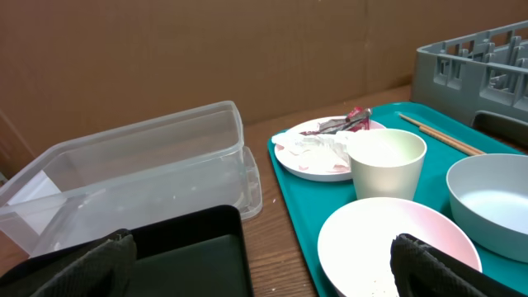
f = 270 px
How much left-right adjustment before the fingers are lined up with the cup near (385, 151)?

137 mm to the right.

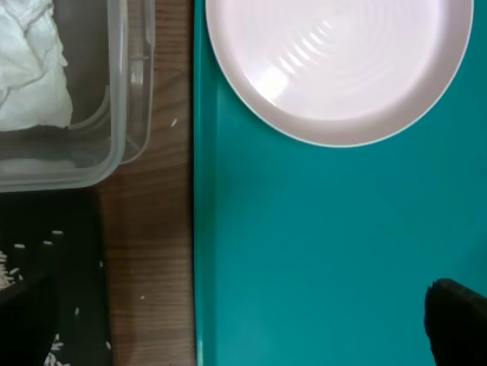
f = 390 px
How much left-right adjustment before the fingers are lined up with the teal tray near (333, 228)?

70 mm to the right.

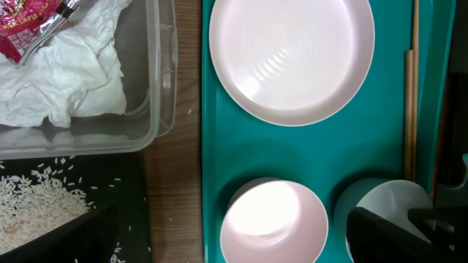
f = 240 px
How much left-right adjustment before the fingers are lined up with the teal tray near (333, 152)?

128 mm to the right.

